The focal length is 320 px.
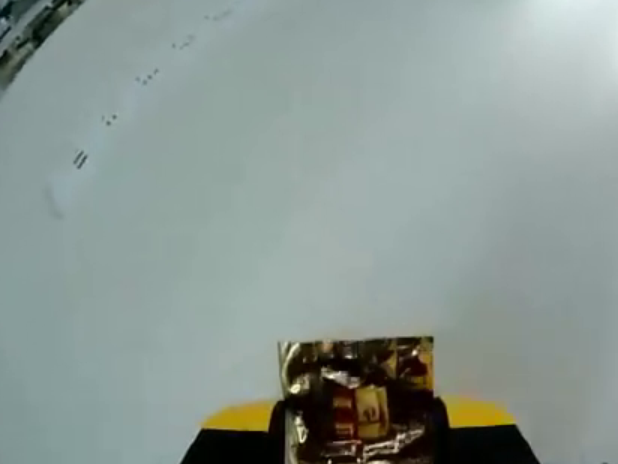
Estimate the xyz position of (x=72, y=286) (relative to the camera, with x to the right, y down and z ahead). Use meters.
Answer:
(-0.156, 0.029, 0.163)

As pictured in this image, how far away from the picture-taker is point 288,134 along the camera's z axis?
16.5cm

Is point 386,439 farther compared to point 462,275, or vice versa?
point 462,275

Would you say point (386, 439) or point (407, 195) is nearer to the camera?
point (386, 439)

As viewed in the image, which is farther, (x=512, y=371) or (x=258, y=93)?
(x=258, y=93)

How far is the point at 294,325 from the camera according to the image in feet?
0.43

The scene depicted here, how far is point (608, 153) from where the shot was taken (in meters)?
0.13

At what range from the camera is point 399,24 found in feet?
0.62

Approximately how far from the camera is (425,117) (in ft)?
0.51

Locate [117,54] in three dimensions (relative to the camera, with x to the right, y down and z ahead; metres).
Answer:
(-0.202, -0.187, 0.248)

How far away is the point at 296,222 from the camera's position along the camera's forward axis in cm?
14.7

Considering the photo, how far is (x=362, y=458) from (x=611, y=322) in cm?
14.3

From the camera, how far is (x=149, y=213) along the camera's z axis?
0.17m

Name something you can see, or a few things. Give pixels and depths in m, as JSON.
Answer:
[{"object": "small gold jar", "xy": [357, 404], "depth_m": 0.103}, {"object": "white table", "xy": [330, 137], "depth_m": 0.160}]

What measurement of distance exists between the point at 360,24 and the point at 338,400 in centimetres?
23.1

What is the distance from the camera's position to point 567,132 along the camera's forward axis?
0.462ft

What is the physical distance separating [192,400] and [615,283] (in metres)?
0.23

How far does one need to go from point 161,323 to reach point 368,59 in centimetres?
19.2
